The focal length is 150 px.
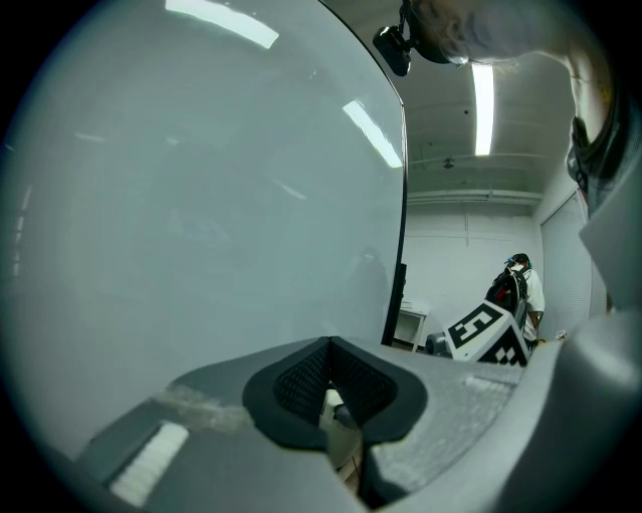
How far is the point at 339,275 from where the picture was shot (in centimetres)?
17.5

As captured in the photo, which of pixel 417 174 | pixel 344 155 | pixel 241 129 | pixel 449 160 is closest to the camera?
pixel 241 129

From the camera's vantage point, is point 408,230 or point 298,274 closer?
point 298,274

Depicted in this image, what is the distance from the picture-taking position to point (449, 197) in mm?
2604

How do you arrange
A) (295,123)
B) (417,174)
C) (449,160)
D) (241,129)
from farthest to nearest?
(417,174) → (449,160) → (295,123) → (241,129)

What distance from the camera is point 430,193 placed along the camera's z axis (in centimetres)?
275.6

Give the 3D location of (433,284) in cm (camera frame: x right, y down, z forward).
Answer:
(217.5, 54.5, 251.1)

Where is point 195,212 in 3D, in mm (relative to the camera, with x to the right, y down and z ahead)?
(-76, -27, 75)

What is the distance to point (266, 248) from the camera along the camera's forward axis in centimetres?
11.2

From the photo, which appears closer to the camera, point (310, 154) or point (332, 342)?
point (332, 342)

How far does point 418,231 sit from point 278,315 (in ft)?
11.781

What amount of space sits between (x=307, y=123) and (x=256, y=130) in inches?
2.39

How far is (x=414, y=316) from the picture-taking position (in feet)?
7.743

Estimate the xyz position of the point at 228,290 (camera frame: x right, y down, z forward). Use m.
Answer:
(-0.063, 0.023, 0.093)

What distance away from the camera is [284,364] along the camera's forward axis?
2.56 inches

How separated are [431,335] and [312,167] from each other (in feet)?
0.740

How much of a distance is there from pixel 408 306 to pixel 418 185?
258.5 cm

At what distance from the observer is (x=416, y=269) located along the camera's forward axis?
2.762 meters

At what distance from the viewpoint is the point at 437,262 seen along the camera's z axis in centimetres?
256.5

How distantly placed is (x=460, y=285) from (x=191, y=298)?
3490 mm

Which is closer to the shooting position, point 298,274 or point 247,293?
point 247,293

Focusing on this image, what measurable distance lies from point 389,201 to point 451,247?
332.7cm

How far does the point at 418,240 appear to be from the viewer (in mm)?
2892
